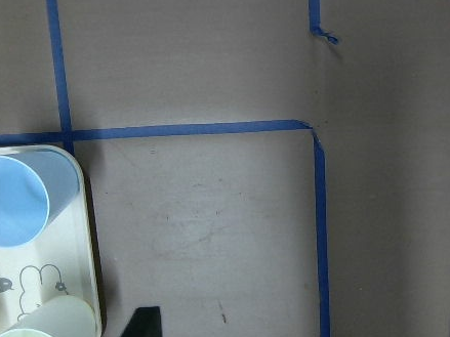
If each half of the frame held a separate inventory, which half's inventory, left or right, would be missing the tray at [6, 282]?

right

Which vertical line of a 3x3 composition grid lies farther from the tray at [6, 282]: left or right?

right

